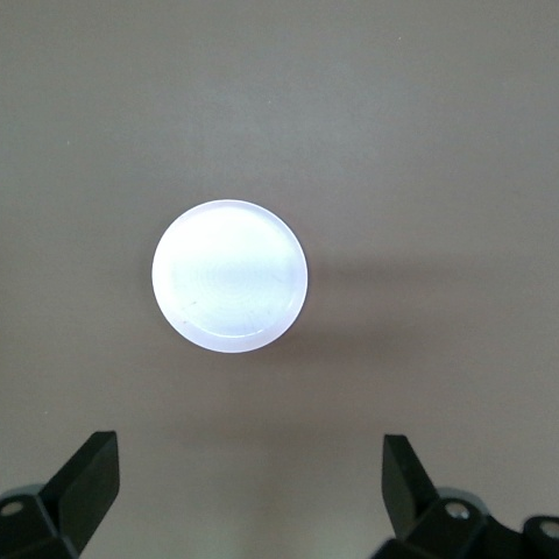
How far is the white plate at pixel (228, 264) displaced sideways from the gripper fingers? Left by 5 centimetres
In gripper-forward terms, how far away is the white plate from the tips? 39 centimetres
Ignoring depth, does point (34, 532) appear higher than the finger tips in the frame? No
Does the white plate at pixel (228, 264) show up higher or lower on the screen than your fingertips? Higher
